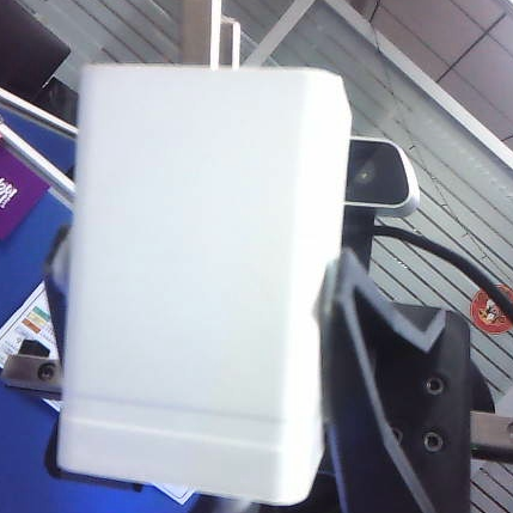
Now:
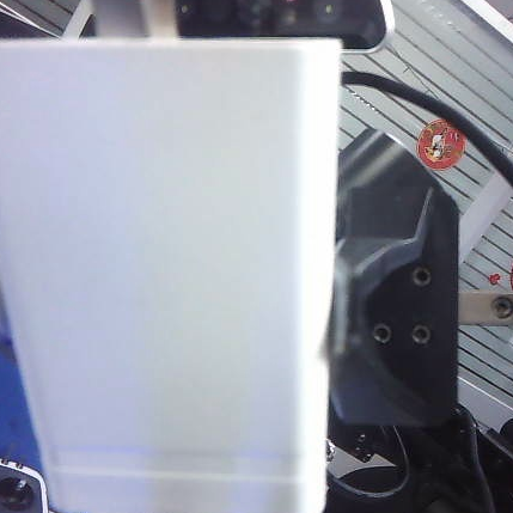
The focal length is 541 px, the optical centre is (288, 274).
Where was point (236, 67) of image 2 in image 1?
moved
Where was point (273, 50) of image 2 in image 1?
moved
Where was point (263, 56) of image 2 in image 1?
moved
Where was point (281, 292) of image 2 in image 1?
moved
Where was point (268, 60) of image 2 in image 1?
moved
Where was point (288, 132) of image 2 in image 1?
moved
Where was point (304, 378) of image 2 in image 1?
moved
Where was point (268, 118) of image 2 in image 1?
moved
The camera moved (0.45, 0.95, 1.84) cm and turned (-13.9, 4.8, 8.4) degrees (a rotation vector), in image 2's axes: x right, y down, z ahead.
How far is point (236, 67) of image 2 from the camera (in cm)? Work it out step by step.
Match in image 1: it moved, so can't triangulate
Depth: about 9.2 cm
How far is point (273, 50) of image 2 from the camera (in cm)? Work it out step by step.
Match in image 1: it moved, so can't triangulate
Depth: about 9.3 cm
